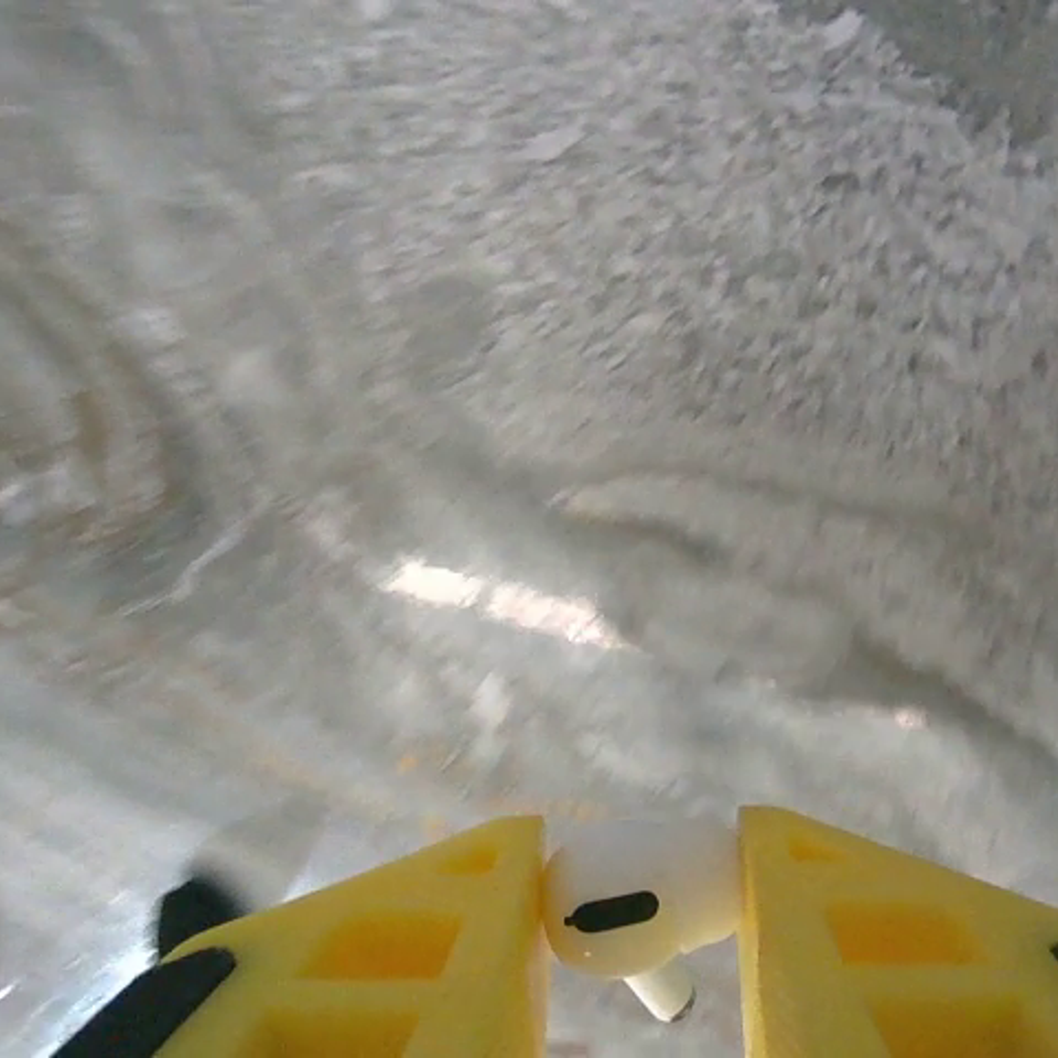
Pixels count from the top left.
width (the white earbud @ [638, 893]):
1.9 cm
